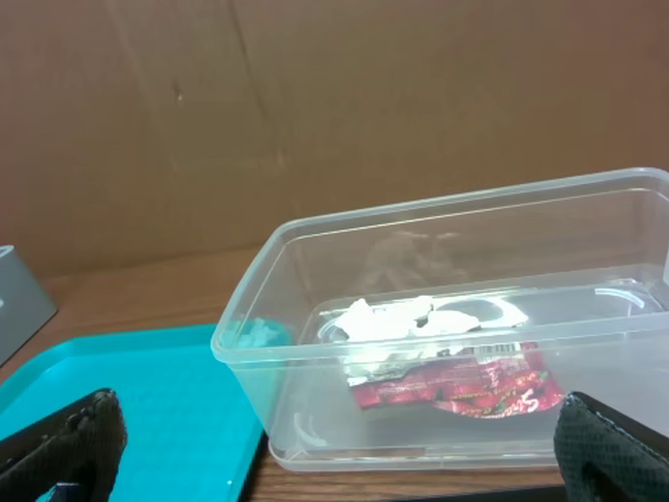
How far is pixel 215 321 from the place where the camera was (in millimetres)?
502

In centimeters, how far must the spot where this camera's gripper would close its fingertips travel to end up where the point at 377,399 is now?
17.8

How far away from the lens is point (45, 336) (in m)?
0.56

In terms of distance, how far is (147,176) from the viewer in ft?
2.08

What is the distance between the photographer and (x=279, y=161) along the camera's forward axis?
1.980ft

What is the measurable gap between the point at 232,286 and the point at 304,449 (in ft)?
0.97

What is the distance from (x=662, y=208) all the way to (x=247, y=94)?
1.490ft

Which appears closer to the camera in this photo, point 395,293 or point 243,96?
point 395,293

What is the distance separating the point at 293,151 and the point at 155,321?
273 mm

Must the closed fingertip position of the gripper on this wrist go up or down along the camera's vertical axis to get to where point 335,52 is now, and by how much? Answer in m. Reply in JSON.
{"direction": "up", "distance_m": 0.269}

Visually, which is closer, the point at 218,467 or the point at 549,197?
the point at 218,467

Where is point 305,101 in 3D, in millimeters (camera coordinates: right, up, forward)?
(-35, 187, 562)

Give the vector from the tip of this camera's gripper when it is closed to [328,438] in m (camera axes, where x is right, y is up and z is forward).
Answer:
(-0.004, -0.087, 0.197)

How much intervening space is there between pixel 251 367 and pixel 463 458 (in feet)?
0.47

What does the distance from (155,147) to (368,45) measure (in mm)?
312

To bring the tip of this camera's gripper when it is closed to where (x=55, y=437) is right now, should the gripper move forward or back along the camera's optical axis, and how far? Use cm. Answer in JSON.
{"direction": "back", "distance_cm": 2.2}

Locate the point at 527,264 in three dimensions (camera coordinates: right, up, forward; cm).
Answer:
(17.1, -1.2, 39.9)

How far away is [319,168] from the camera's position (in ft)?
1.98

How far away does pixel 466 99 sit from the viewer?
541 millimetres

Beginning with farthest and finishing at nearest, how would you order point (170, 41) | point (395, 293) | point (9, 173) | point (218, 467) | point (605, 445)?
point (9, 173) > point (170, 41) > point (395, 293) > point (218, 467) > point (605, 445)

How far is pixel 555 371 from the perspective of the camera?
23.6 centimetres

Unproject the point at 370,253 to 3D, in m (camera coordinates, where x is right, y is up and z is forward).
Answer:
(0.032, -0.002, 0.414)

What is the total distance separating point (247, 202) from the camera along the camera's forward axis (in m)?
0.64

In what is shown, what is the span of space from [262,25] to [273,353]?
423 mm

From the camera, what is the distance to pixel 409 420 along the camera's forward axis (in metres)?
0.27

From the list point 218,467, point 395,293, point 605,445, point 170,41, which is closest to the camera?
point 605,445
